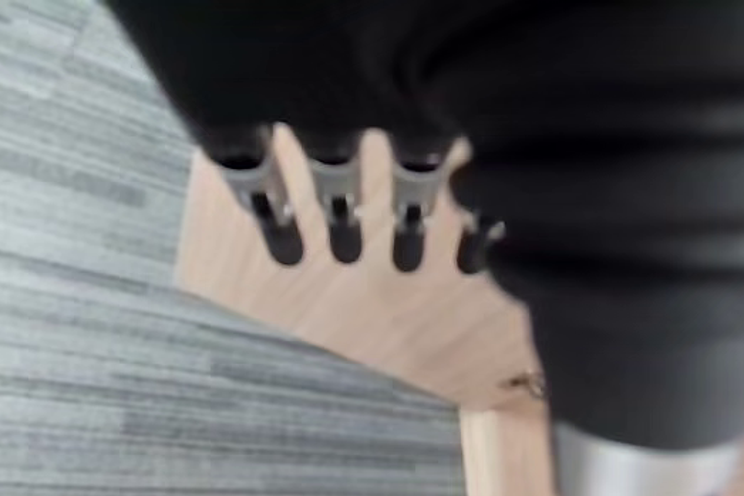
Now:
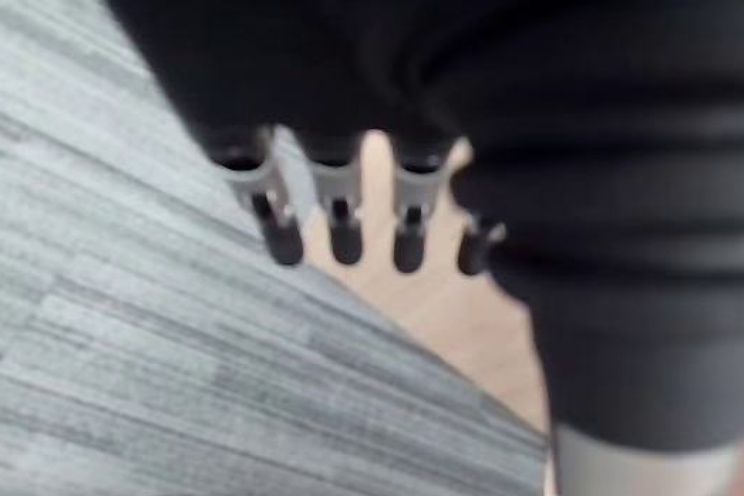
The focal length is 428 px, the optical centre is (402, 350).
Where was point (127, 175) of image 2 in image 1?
out of view
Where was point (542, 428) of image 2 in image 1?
[447, 395]
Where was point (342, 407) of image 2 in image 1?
[259, 422]
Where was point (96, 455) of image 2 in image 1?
out of view
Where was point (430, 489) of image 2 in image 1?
[358, 473]
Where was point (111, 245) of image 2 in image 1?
out of view
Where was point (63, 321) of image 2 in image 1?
out of view
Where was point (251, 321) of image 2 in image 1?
[148, 364]
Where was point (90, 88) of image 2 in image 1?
out of view
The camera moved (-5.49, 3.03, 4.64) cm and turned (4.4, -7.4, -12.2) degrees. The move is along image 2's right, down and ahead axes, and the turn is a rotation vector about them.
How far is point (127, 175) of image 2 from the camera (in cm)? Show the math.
In image 1: out of view, so can't triangulate
Depth by eye ≈ 43.9 cm
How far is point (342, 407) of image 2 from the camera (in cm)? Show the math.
In image 1: (259, 422)
Lens distortion: small
Without the rotation = (259, 422) rotated by (-4.4, 7.4, 12.2) degrees = (301, 427)
Shift in x = 301 - 342 = -41 px
Pixels from centre = 301 - 402 = -101 px
Depth = (focal length * move right - pixels from centre * move ahead) / shift = (428 * (-5.49) - (-101) * 4.64) / (-41) = (-2349.72 - (-468.64)) / (-41) = -1881.08 / (-41) = 45.9 cm
